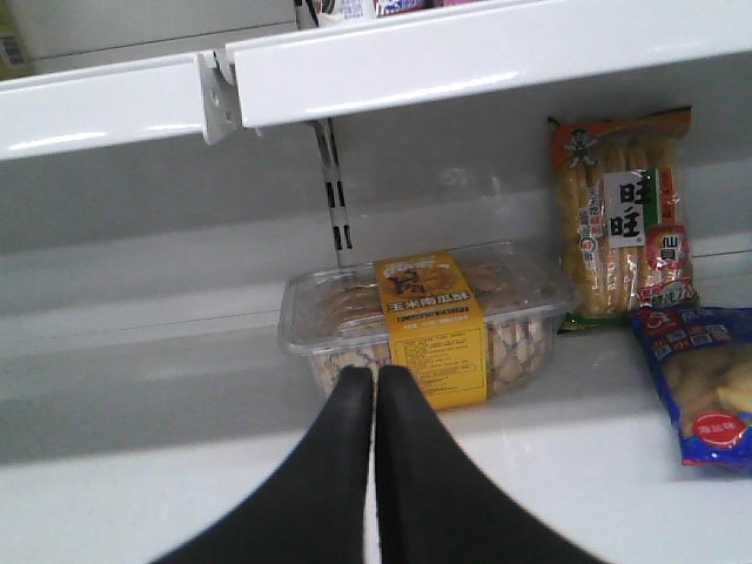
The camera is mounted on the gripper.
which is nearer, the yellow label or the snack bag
The yellow label

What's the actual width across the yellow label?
0.071 m

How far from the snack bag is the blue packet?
0.188 m

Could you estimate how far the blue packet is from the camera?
0.405 m

